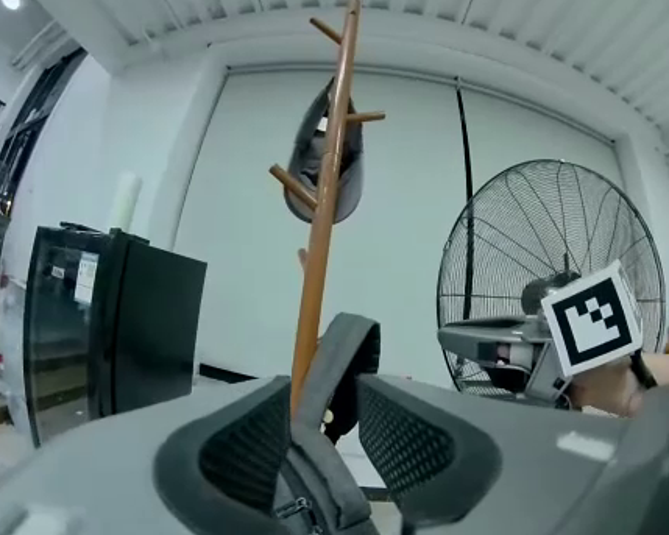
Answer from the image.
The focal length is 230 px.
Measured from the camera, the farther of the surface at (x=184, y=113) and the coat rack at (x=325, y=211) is the surface at (x=184, y=113).
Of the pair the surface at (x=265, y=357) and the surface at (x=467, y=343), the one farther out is the surface at (x=265, y=357).
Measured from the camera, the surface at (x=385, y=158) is 132.1 cm away.
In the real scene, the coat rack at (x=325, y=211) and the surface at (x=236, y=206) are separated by 112.2 cm, point to point.
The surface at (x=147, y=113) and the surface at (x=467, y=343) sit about 209.4 cm from each other.
